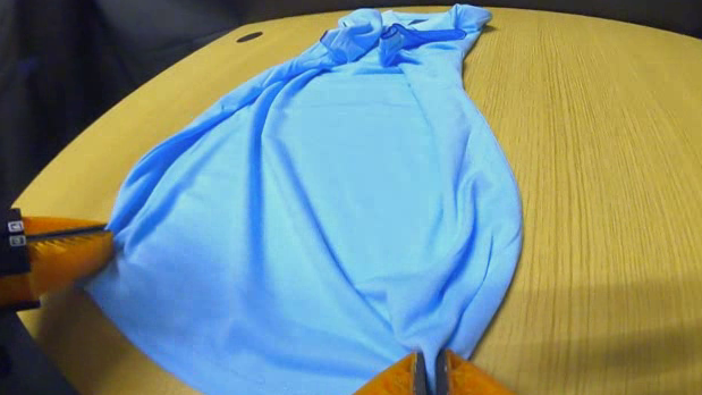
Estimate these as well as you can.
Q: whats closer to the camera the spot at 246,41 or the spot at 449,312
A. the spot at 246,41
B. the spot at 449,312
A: B
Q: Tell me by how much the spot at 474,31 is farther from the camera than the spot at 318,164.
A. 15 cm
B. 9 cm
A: A
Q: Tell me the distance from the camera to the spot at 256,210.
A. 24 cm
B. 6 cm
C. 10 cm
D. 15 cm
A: A
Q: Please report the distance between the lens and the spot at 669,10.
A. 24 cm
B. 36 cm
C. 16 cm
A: B
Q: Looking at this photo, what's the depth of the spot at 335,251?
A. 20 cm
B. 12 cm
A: A
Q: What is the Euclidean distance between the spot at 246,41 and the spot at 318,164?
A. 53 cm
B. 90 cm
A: A
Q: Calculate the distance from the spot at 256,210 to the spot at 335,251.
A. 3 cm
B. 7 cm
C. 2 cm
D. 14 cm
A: B
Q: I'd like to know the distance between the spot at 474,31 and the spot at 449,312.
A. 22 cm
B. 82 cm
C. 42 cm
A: C
